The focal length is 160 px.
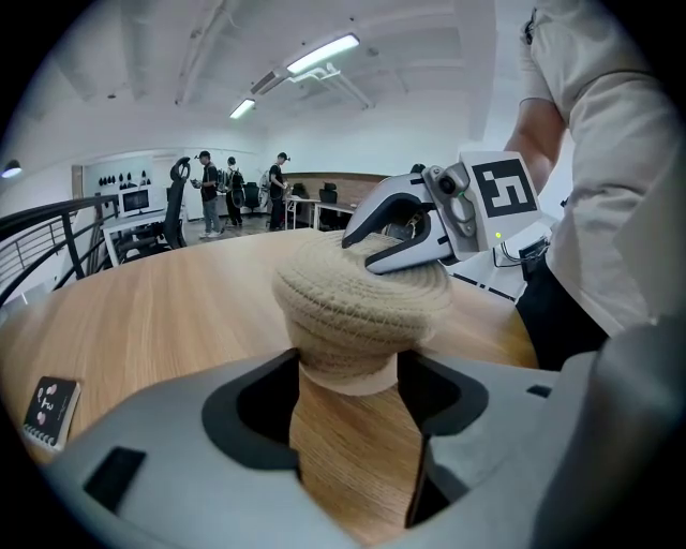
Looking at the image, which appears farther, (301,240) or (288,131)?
(288,131)

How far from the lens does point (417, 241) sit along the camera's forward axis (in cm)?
15.1

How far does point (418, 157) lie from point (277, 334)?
303.0 centimetres

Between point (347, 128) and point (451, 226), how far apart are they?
3.728m

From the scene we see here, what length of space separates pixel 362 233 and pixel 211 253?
15.92 inches

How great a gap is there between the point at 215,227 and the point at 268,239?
3.415m

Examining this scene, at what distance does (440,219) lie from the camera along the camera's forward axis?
5.72 inches

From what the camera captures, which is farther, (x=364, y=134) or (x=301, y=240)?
(x=364, y=134)

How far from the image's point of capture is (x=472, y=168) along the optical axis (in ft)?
0.356

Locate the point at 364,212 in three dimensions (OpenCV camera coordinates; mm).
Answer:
(21, -61, 164)

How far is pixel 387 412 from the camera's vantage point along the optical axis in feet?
0.387

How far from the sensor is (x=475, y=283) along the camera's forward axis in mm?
2282

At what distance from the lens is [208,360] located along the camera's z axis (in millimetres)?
127

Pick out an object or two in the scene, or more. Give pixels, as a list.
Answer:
- round woven box (348, 379)

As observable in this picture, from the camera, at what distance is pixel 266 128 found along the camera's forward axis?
3.794 m

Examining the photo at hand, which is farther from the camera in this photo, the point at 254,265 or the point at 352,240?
the point at 254,265

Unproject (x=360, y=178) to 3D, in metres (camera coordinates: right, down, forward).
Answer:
(0.306, -1.795, 2.901)

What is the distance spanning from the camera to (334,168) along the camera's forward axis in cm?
312.9
